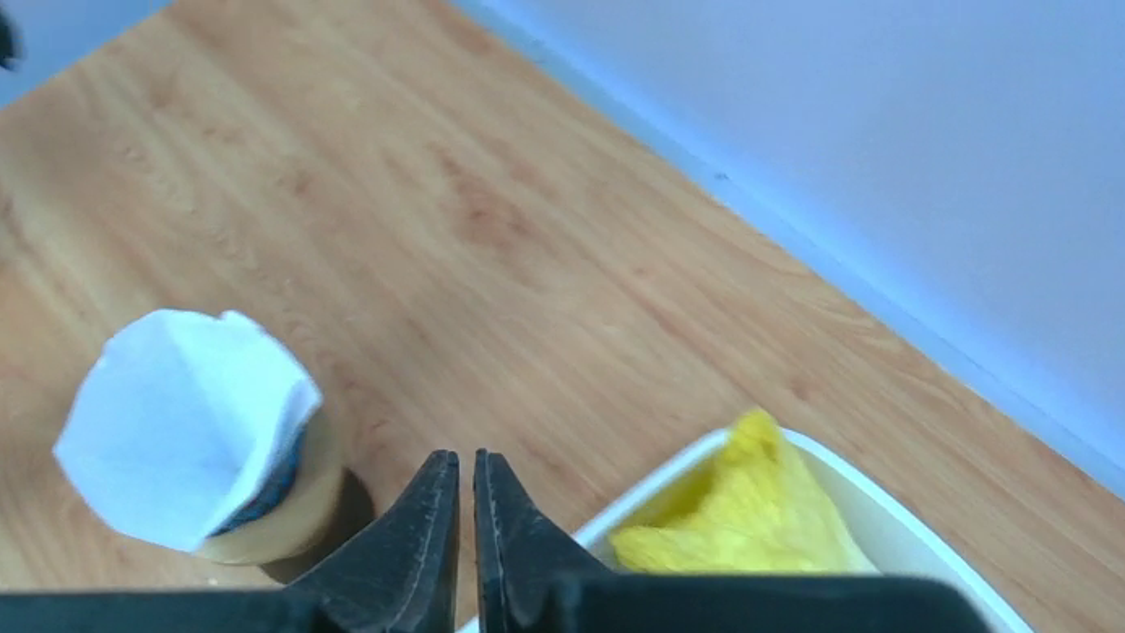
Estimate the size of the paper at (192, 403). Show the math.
Actual size ≈ 10.1 cm
Edge pixels: (104, 522), (253, 323)
Size in the image = √((253 − 104)² + (522 − 323)²) = 249 px
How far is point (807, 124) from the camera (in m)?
0.504
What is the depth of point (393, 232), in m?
0.588
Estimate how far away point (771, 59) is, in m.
0.491
